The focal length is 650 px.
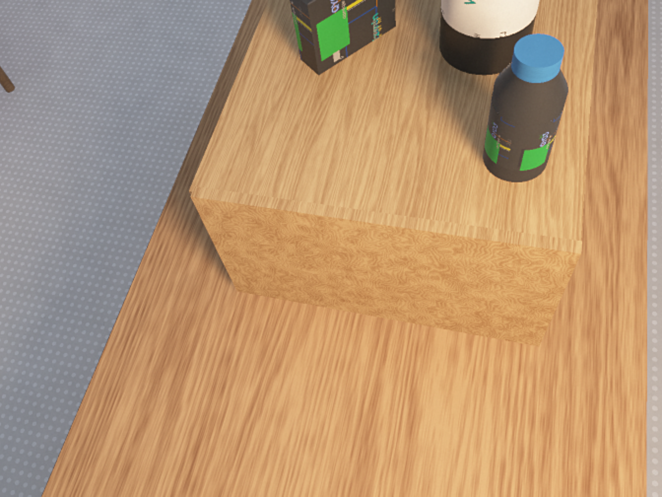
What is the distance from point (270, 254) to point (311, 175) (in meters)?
0.094

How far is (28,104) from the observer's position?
5.648ft

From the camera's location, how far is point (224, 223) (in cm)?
54.5

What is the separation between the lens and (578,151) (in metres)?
0.504

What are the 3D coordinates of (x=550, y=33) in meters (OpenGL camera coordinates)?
(0.188, 0.185, -0.570)

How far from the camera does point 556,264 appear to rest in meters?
0.479

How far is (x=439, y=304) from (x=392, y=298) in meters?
0.042

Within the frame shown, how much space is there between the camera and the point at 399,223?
1.598 ft

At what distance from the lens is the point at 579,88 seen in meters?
0.536

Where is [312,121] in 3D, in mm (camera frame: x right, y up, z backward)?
(-15, 107, -547)

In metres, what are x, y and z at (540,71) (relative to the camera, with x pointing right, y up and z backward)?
(0.130, 0.110, -0.411)

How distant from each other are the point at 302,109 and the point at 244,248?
13.2 cm

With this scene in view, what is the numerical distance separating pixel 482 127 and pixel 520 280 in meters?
0.125

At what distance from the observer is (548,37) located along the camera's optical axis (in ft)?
1.379

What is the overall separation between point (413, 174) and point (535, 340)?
0.204 m

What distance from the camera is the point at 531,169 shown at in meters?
0.483

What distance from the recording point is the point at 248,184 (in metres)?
0.520
